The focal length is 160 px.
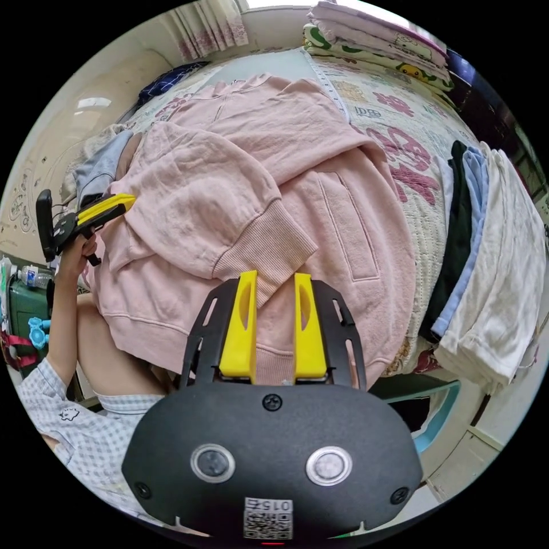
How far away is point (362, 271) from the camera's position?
0.231 m

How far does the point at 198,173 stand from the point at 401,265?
44.8cm

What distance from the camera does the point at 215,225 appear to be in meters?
0.266

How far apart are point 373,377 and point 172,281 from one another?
0.424m

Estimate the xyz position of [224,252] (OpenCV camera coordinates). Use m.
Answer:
(-0.077, -0.044, 0.261)

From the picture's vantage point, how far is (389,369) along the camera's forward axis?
26.5 cm

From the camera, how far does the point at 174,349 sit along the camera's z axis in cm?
27.4

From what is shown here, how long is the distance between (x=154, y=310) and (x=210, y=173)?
0.312 m

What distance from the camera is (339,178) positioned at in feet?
0.842

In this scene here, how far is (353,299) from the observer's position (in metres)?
0.225

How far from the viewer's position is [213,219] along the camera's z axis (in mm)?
265

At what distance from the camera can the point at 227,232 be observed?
261mm

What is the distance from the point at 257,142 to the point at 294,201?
0.177 meters

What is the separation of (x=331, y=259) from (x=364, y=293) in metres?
0.075

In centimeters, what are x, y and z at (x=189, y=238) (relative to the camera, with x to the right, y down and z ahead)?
(-15.2, -7.6, 27.5)

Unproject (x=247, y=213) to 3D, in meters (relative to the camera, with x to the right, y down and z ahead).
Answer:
(-0.039, -0.109, 0.254)

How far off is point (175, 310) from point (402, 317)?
42.4 centimetres

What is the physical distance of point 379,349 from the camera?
0.219 meters
